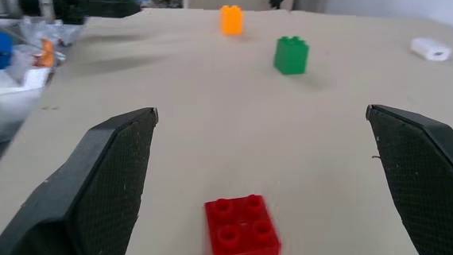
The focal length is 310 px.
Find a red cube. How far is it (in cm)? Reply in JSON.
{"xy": [242, 239], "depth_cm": 14.0}
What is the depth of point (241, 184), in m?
0.22
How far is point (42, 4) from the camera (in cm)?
36.8
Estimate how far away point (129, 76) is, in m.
0.36
